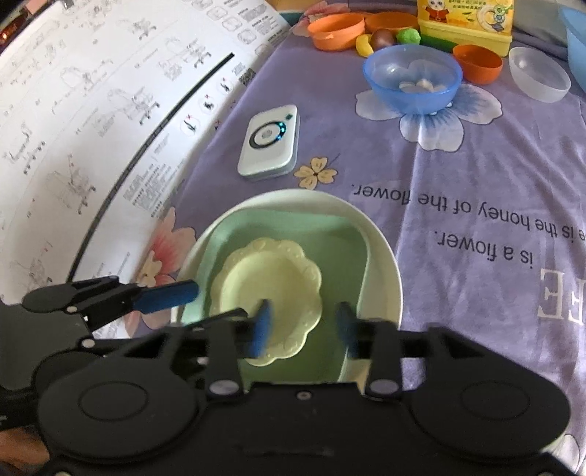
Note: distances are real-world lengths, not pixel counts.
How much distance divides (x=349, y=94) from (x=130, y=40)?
374 millimetres

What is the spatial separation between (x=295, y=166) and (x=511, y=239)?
0.687 feet

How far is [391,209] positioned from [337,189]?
0.052 metres

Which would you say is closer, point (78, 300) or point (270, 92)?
point (78, 300)

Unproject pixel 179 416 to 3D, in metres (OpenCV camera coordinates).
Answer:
(-0.025, 0.035, 0.043)

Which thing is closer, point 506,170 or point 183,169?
point 506,170

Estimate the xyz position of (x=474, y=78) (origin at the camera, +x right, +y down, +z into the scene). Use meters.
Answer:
(0.203, -0.194, 0.231)

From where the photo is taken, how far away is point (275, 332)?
18.9 centimetres

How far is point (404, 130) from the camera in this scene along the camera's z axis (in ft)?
0.793

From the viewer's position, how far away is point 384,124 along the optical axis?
0.828 ft

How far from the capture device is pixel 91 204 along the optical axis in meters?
0.279

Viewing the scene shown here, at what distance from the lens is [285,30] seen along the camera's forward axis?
1.559ft

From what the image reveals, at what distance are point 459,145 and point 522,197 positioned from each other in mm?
78

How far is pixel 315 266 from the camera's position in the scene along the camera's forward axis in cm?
19.9

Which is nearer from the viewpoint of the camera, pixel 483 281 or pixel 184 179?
pixel 483 281

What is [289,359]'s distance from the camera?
0.591 ft

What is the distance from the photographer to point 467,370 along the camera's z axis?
5.6cm

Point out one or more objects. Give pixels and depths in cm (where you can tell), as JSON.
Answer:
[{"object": "clear bowl", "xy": [538, 73]}, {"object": "blue bowl", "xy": [414, 78], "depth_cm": 27.0}, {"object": "white round plate", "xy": [385, 264], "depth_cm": 17.6}]
